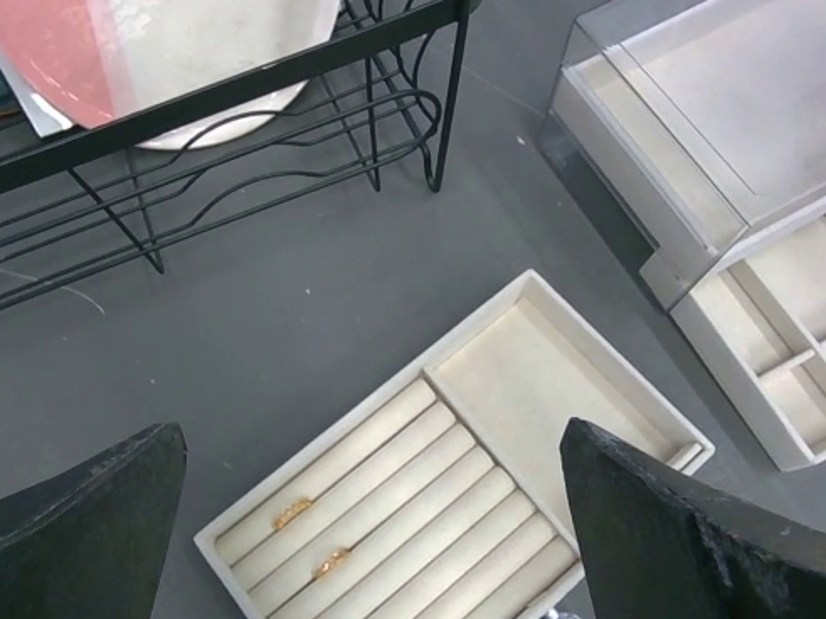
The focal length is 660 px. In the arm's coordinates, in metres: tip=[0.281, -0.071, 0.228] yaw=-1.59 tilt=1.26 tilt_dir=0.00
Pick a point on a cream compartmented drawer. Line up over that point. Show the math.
Cream compartmented drawer: at (387, 562)
Where the gripper would land: (403, 538)
Offset right in the image ≈ -0.009 m
Offset up in the image ≈ -0.011 m
Image right, in the arm's axes = (cos(yaw), sin(yaw)) = (cos(-1.59), sin(-1.59)) = (-0.019, -1.000)
Image up, in the arm's axes = (-sin(yaw), cos(yaw)) = (1.000, -0.019)
Move = offset right * image right + offset up * image up = -0.009 * (-0.019, -1.000) + (-0.011) * (1.000, -0.019) = (-0.011, 0.009) m
Target = tip + move = (0.281, -0.071) + (-0.011, 0.009) = (0.270, -0.062) m
Distance to move = sqrt((-0.011)^2 + 0.009^2) = 0.014 m
Lined up already (within 0.02 m)? 0.014 < 0.02, so yes
